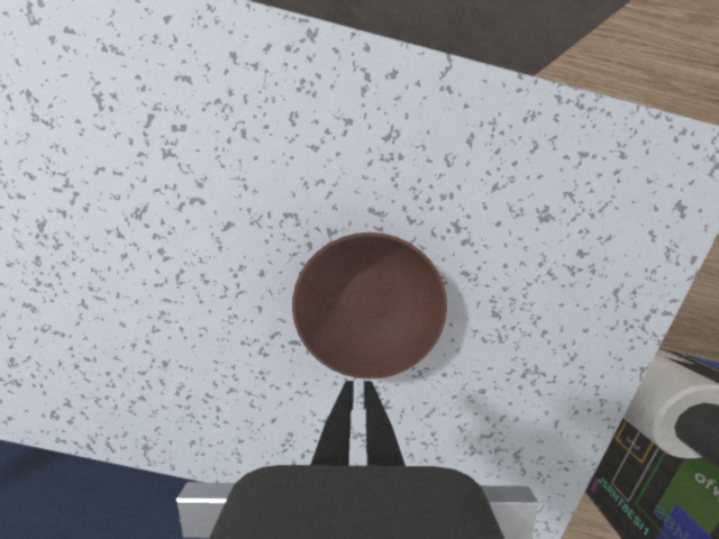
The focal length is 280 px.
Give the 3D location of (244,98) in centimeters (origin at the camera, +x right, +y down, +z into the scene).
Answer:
(-10.4, -15.4, 25.4)

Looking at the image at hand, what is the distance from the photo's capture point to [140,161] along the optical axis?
0.875 feet

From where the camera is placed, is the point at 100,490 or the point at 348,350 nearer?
the point at 348,350

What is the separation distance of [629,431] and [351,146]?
108.0 cm

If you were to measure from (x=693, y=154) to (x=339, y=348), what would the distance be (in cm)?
37.2

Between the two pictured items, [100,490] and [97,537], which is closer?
[97,537]

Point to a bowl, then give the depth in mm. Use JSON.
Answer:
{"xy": [369, 305], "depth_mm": 289}

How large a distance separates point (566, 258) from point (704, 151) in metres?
0.147

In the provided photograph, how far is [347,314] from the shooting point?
29.1 cm

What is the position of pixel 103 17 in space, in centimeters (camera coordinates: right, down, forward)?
(-21.9, -21.6, 24.2)

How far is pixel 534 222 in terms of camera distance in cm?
27.2

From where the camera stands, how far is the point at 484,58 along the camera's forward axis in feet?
2.332

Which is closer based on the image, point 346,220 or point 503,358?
point 346,220

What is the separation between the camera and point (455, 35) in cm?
65.1

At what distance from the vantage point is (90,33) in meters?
0.245

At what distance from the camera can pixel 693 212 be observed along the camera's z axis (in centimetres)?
26.8

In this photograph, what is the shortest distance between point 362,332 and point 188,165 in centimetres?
23.4

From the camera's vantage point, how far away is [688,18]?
0.752 m
